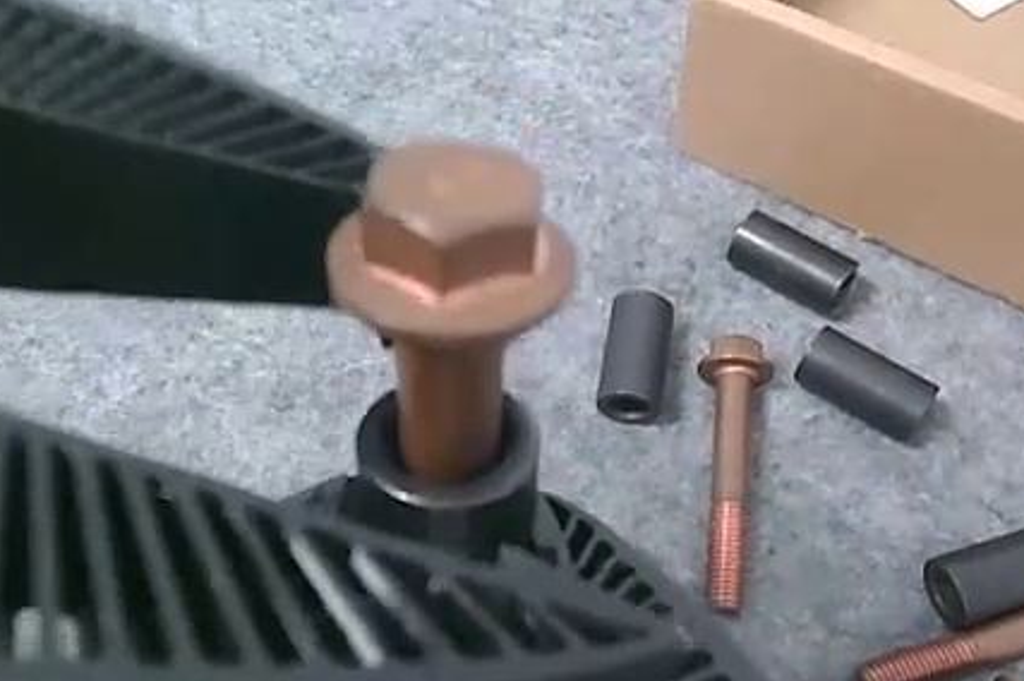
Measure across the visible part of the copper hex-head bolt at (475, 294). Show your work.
True span: about 1.7 cm
Endpoints: (382, 335), (574, 252)
Apparent span = sqrt((574 - 382)^2 + (335 - 252)^2) = 209 px
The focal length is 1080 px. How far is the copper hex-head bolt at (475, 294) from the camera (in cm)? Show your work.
Depth = focal length * true span / apparent span = 1080 * 1.7 / 209 = 8.8 cm
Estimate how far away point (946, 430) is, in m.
0.29
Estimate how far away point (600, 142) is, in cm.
35.4
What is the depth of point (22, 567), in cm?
6.7
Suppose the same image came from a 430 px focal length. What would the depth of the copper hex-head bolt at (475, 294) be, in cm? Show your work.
Depth = focal length * true span / apparent span = 430 * 1.7 / 209 = 3.5 cm
